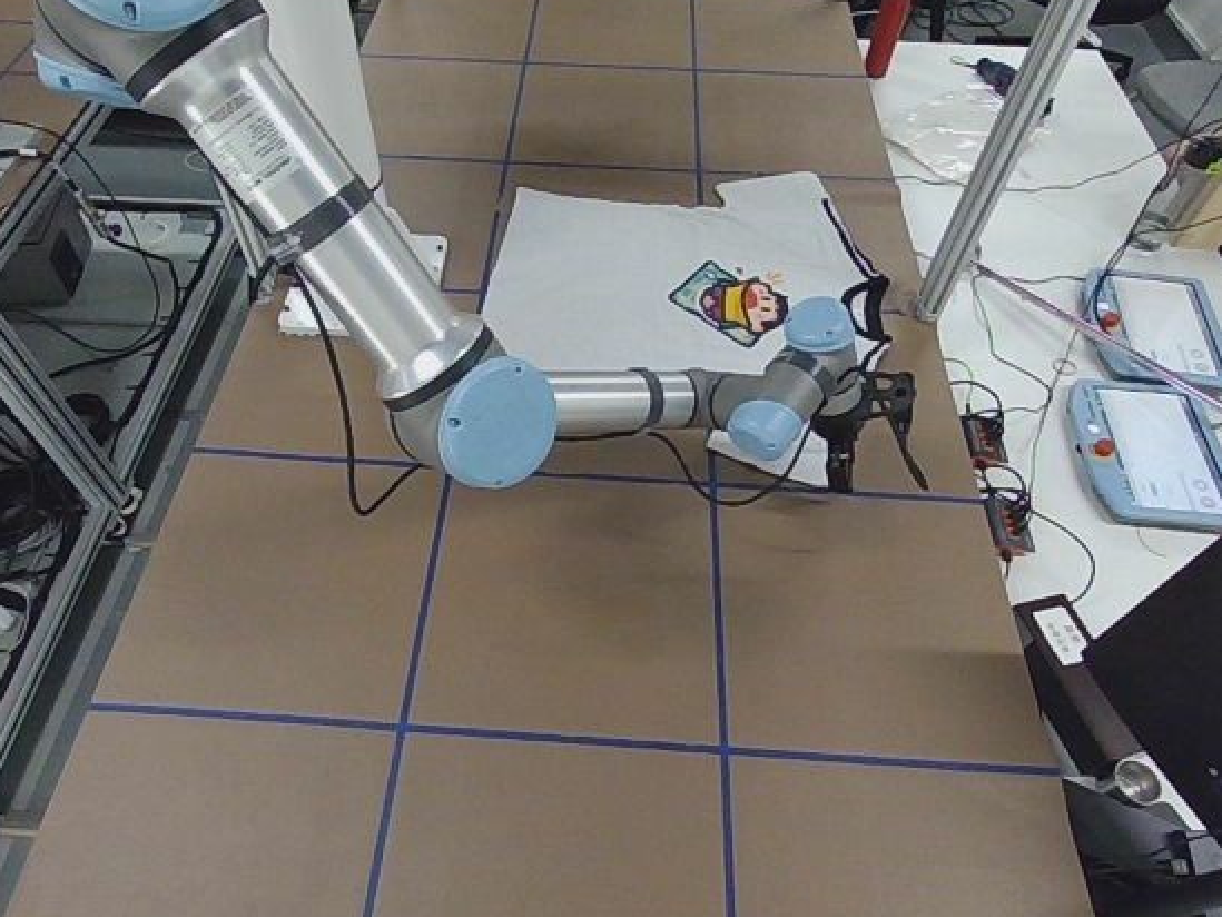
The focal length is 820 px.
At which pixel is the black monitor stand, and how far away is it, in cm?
(1171, 898), 88.7 cm
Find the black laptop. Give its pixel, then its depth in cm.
(1185, 675), 87.8 cm
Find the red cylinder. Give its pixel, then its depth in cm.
(895, 10), 197.9 cm
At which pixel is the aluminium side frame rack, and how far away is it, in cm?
(12, 395), 172.9 cm
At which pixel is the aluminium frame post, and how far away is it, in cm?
(1069, 10), 101.3 cm
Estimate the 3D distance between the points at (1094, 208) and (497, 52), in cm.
139.4
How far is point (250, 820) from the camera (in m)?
0.957
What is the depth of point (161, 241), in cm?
265.1
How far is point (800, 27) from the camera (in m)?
2.051
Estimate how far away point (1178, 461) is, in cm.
136.7
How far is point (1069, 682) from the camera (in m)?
1.093
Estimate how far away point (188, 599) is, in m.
1.119
